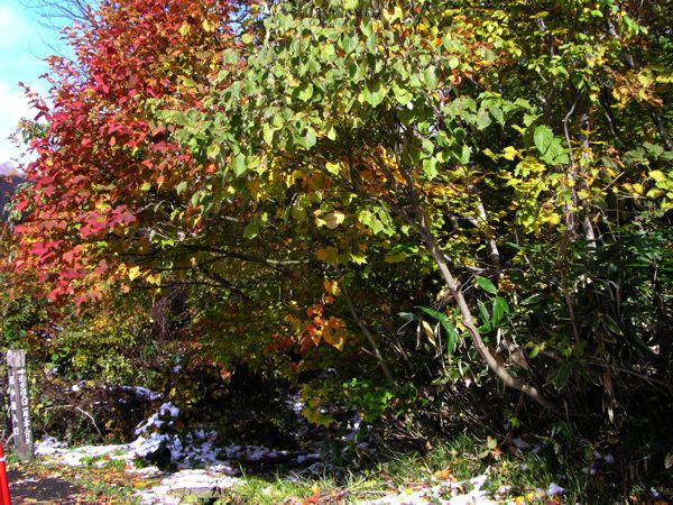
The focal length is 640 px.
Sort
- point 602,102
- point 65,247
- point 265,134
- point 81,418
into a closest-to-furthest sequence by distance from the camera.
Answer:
point 265,134, point 65,247, point 602,102, point 81,418

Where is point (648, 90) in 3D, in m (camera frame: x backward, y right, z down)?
(-4.86, 2.37, -1.23)

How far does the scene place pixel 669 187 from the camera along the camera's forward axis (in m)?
3.96

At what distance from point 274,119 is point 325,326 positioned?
75.1 inches

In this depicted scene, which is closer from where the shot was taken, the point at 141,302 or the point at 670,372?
the point at 670,372

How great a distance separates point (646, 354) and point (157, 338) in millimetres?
8230

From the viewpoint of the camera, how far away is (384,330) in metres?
5.88

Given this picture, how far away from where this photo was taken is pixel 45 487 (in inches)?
251

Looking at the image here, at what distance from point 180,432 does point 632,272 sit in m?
6.40

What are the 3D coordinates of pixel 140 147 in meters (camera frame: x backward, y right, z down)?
(-4.87, -1.49, -0.80)

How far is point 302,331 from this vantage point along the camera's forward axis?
4828 mm

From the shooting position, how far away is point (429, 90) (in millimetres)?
3504

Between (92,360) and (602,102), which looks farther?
(92,360)

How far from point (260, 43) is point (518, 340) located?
3131mm

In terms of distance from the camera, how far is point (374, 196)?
4.25 meters

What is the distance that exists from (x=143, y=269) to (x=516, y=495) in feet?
10.5

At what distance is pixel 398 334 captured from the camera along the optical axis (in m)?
5.79

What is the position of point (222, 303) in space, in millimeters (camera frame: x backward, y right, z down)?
(-6805, -1208, 542)

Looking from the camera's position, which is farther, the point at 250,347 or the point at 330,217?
the point at 250,347

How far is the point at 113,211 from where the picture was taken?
434 centimetres

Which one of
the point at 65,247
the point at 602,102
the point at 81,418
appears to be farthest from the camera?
the point at 81,418

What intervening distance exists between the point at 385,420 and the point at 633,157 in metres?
3.07

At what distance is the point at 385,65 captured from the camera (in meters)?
3.38
